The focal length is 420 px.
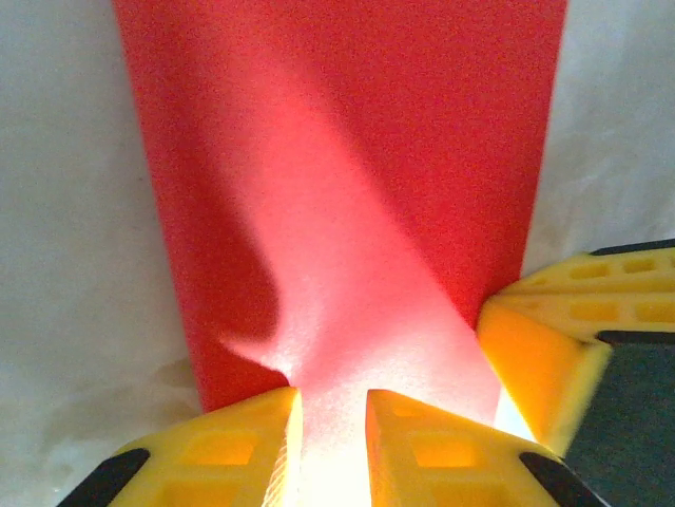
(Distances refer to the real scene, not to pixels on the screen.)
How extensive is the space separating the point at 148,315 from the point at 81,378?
0.016 m

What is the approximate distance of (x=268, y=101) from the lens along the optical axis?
0.069 metres

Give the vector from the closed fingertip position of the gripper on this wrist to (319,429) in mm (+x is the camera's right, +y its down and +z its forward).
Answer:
(-4, 10, 13)

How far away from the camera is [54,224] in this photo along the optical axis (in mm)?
61

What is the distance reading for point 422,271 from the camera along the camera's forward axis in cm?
10.3

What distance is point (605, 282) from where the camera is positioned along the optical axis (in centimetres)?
10.8

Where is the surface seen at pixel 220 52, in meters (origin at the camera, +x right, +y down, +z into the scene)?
(-0.017, -0.031, 0.063)

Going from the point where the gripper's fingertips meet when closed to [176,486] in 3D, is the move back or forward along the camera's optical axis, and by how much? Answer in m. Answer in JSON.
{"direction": "back", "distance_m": 0.036}

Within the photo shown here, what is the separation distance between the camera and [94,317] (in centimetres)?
6.9

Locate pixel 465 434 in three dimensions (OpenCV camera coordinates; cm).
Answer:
(2.3, 3.0, 7.0)

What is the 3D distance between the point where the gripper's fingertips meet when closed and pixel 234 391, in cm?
2.3

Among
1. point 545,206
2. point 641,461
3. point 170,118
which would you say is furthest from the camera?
point 545,206

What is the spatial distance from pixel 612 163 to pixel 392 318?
0.086 m

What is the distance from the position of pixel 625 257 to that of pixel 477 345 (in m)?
0.049

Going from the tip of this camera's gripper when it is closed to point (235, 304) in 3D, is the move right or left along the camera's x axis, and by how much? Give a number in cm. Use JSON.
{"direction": "left", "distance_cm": 1.9}

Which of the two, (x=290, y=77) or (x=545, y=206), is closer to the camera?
(x=290, y=77)

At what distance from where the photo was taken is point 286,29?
66mm

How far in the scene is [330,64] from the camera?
0.072 m

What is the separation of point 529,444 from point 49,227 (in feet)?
0.268

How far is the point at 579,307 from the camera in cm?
10.0

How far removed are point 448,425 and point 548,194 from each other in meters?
0.076

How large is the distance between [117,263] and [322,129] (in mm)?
42

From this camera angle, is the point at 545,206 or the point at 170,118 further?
the point at 545,206

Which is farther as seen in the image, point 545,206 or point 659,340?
point 545,206

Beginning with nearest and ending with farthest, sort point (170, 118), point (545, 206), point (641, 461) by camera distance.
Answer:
point (170, 118)
point (641, 461)
point (545, 206)

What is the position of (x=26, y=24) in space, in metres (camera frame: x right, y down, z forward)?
(-0.038, -0.029, 0.052)

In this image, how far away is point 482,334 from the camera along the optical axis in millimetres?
121
